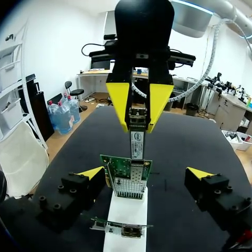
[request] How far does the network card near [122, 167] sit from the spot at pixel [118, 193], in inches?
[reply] Approximately 3.3 in.
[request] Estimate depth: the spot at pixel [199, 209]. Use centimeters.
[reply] Approximately 16.0 cm.
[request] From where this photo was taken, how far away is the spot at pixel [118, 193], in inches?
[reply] Approximately 7.2 in.
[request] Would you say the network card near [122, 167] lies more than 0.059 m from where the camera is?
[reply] Yes.
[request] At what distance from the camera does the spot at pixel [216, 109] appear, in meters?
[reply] Approximately 1.608 m.
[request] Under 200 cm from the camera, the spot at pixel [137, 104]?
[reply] No.
